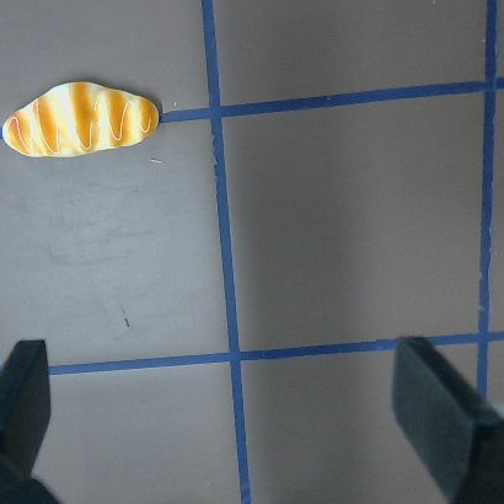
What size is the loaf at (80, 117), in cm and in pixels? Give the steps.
Actual size ≈ 13.6 cm
Edge pixels: (3, 131), (155, 105)
Size in the image = sqrt((155 - 3)^2 + (131 - 105)^2) = 154 px
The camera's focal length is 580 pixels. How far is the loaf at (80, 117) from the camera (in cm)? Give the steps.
Depth = focal length * actual size / size in the image = 580 * 13.6 / 154 = 51.2 cm
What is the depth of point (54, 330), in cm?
56.7
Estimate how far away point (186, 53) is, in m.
0.500
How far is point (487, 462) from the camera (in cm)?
9.3
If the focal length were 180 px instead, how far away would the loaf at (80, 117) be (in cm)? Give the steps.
Depth = focal length * actual size / size in the image = 180 * 13.6 / 154 = 15.9 cm
